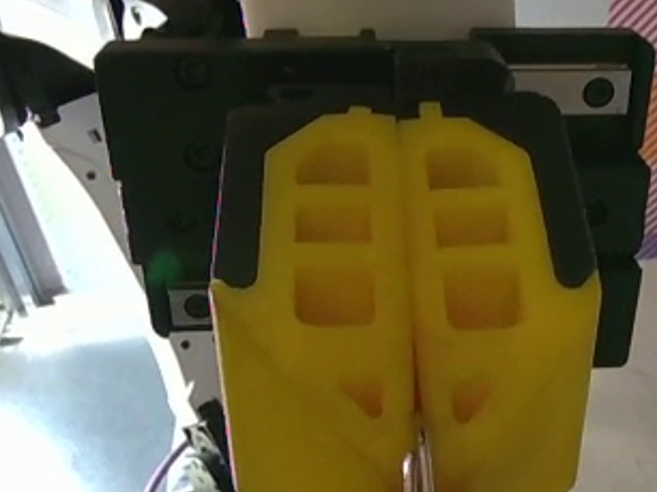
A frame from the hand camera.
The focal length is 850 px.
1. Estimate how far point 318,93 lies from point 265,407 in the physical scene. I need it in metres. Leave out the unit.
0.057
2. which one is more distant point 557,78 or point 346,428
point 557,78
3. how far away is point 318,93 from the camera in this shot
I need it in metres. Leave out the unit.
0.138
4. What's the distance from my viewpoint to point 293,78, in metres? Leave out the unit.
0.147
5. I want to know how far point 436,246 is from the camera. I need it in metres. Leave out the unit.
0.110
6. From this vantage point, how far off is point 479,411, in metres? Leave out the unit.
0.096
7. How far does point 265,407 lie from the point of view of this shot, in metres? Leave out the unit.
0.102
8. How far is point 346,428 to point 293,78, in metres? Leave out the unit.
0.072
